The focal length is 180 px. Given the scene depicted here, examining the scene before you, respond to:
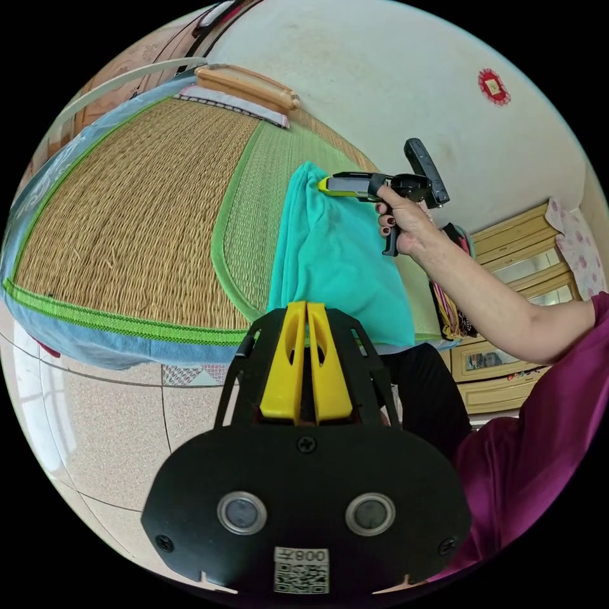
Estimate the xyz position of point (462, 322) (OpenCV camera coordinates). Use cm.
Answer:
(119.9, 10.0, 106.4)

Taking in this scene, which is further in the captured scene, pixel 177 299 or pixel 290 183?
pixel 290 183

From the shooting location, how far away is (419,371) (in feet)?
2.673

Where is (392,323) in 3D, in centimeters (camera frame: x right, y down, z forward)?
(25.5, 4.0, 49.4)

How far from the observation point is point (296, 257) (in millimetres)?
367

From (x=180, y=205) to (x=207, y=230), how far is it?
85 mm

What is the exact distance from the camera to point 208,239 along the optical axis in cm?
30.0

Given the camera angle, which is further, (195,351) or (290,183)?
(290,183)

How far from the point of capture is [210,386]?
101.1 cm

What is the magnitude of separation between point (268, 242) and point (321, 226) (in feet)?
0.465

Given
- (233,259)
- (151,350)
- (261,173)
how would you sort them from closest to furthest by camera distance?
(151,350), (233,259), (261,173)

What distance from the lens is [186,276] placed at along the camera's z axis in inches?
10.22

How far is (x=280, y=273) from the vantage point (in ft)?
1.126

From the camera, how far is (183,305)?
0.809 feet

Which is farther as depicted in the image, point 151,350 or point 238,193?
point 238,193

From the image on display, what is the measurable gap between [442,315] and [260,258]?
1457mm

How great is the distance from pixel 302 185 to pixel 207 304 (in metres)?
0.441

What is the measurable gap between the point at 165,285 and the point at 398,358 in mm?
1084

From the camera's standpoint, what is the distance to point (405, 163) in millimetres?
1296

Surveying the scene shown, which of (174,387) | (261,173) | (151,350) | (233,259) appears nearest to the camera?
(151,350)

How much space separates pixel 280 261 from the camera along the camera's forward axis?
0.355m

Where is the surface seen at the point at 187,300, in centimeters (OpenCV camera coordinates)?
(-19.3, -1.5, 25.3)

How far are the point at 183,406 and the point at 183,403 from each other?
0.069 feet
